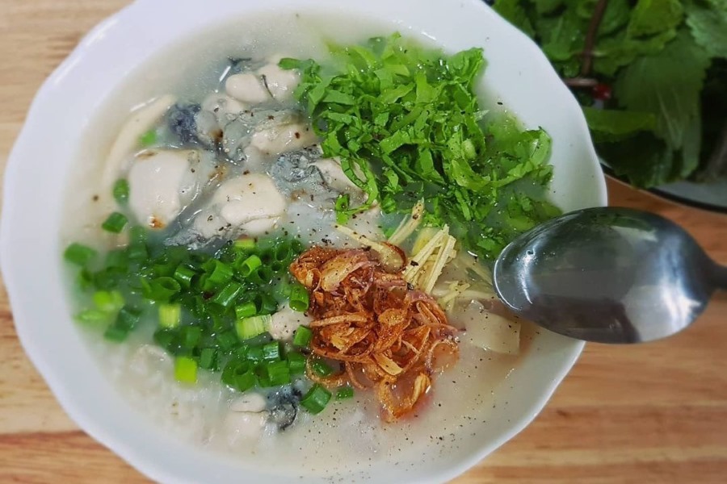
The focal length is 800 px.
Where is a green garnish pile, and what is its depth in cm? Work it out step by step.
Position in the image: (426, 139)
Opposite edges: (283, 59), (544, 219)
Span in the image = √((544 − 283)² + (219 − 59)²) = 306 px
Physical span ≈ 9.5 cm
Distance from the camera = focal length × physical span ÷ span in the image = 800 × 9.5 ÷ 306 = 24.8 cm
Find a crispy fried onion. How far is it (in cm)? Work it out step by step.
Position in the image: (374, 327)
Opposite edges: (306, 252), (429, 389)
Span in the image = √((429 − 306)² + (389 − 252)²) = 184 px
Physical span ≈ 5.5 cm
Distance from the camera = focal length × physical span ÷ span in the image = 800 × 5.5 ÷ 184 = 23.9 cm
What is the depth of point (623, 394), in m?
0.248
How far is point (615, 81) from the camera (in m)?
0.252
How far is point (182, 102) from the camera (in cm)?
25.7
